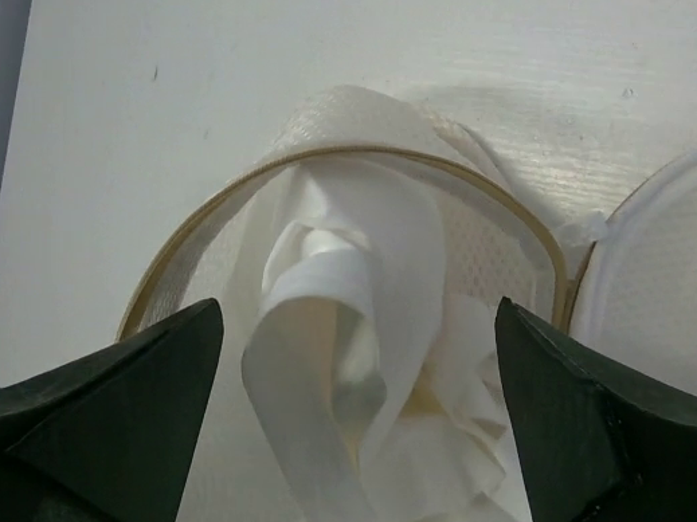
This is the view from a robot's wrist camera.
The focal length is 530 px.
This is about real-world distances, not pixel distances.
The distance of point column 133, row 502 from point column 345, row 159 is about 109mm.
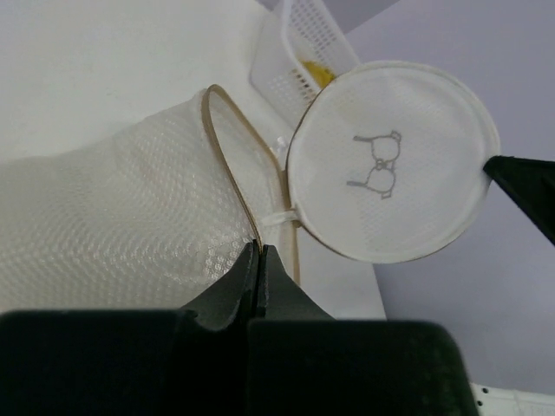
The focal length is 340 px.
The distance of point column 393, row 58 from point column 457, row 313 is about 584mm.
